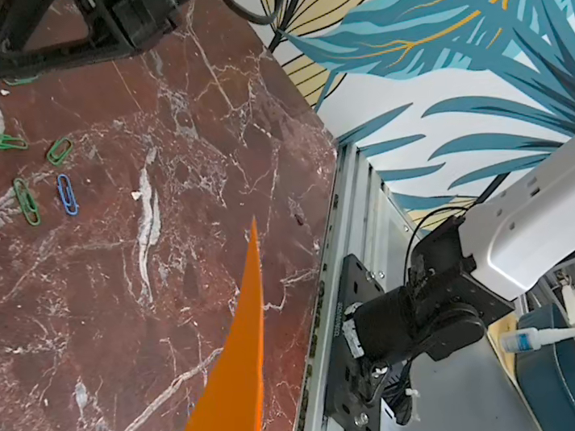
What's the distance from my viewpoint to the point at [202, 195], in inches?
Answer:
I'd estimate 17.8 in.
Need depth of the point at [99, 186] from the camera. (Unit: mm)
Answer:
Depth: 361 mm.
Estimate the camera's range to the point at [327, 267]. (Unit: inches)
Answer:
22.6 in from the camera.
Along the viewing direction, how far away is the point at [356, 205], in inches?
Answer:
It's about 27.3 in away.
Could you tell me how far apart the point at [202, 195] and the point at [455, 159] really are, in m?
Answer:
About 0.442 m.
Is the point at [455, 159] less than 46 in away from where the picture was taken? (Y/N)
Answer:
Y
